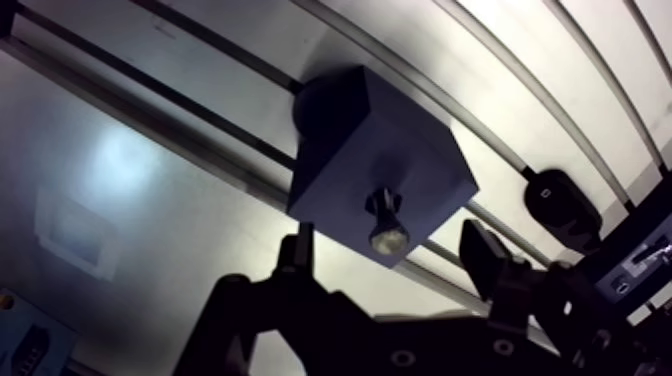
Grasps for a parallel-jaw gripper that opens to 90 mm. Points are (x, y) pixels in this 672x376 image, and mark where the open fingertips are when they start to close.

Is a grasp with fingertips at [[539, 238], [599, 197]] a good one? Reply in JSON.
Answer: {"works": true}

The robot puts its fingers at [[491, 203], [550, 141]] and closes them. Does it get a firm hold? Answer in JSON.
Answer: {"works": false, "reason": "misses"}

